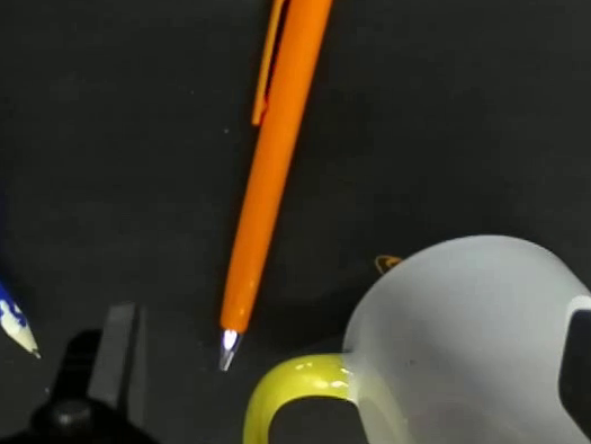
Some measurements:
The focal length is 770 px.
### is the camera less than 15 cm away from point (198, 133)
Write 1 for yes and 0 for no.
0

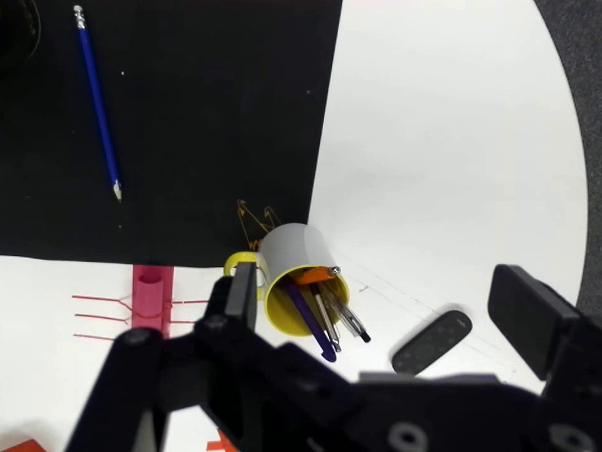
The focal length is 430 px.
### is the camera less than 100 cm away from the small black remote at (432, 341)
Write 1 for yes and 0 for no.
1

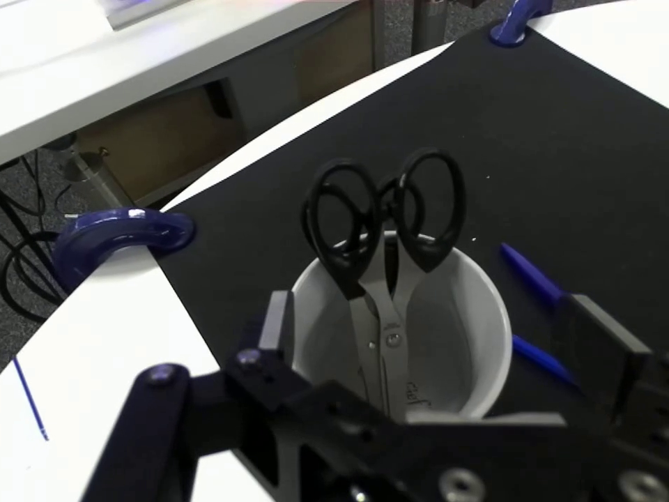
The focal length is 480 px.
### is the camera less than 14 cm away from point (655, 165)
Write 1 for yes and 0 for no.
0

